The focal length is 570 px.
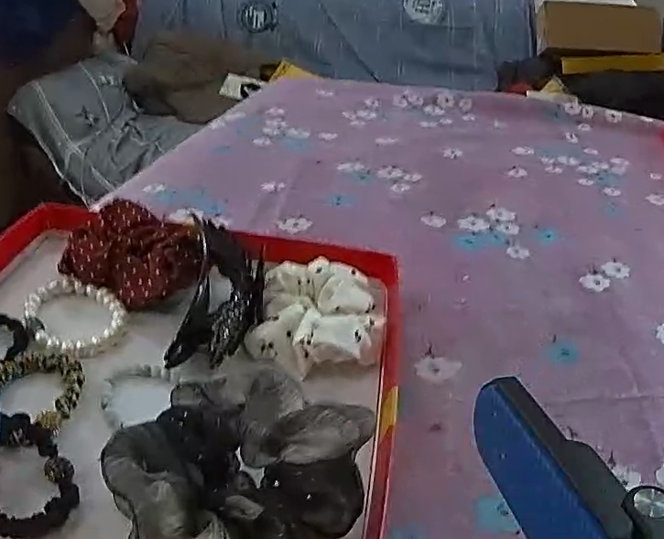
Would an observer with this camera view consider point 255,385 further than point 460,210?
No

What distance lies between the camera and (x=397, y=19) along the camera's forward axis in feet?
5.467

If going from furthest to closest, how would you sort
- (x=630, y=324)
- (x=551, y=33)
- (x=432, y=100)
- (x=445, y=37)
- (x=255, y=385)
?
(x=445, y=37) → (x=551, y=33) → (x=432, y=100) → (x=630, y=324) → (x=255, y=385)

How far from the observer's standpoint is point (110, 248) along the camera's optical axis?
12.97 inches

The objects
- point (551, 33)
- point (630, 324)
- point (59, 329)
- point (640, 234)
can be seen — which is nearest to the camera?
point (59, 329)

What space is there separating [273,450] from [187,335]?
9.8cm

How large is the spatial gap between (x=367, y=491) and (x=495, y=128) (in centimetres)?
56.6

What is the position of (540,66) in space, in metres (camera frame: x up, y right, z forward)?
(0.549, 0.606, 1.440)

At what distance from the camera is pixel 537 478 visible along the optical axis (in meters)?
0.089

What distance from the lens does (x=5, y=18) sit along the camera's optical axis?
56.12 inches

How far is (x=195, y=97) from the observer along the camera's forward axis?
1.725 metres

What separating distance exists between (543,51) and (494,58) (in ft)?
0.734

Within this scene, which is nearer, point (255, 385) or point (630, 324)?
point (255, 385)

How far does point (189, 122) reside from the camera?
5.487ft

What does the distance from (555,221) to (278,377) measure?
35.3 centimetres

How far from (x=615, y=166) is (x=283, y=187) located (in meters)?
0.401

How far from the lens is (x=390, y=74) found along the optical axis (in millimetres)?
1693

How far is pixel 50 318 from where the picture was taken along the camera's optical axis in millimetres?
315

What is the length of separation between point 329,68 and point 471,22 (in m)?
0.487

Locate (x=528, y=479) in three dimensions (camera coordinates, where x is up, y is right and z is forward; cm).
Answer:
(-3.7, 3.6, 9.1)

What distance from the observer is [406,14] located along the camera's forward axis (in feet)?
5.432

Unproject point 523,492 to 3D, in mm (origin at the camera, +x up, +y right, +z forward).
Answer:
(-41, 36, 93)

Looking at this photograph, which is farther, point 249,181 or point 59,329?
point 249,181
